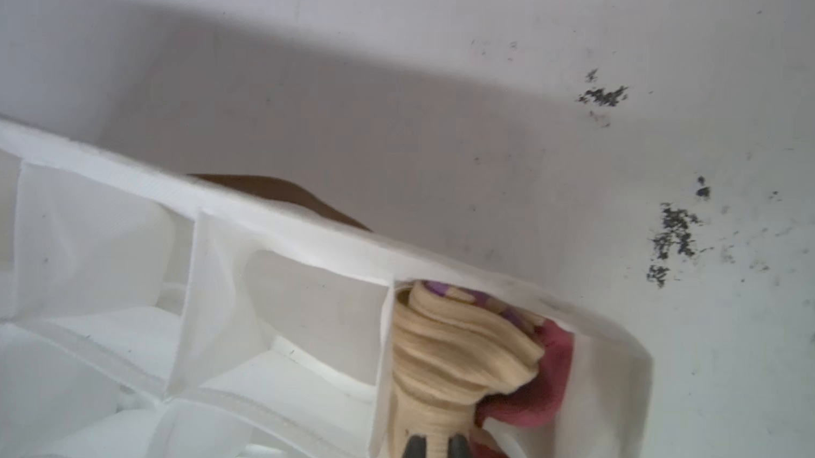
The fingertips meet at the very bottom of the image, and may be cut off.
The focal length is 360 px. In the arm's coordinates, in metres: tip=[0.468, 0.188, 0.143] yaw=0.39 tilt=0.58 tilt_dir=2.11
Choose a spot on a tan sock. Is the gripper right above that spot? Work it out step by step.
Tan sock: pixel (453, 355)
Where the gripper would land: (442, 405)
Error right in the image ~ 0.005 m
Error up in the image ~ 0.016 m
Image right, in the arm's axes = (cos(yaw), sin(yaw)) = (cos(0.39), sin(0.39)) = (0.925, 0.380)
Image up, in the arm's axes = (-sin(yaw), cos(yaw)) = (-0.380, 0.925)
Move = error right * image right + error up * image up = 0.005 * (0.925, 0.380) + 0.016 * (-0.380, 0.925) = (-0.001, 0.017) m
Goal = tip + move = (0.468, 0.188) + (-0.001, 0.017) = (0.467, 0.205) m
Distance to move = sqrt((-0.001)**2 + 0.017**2) = 0.017 m
Lined up (within 0.02 m)? 0.017 < 0.02, so yes
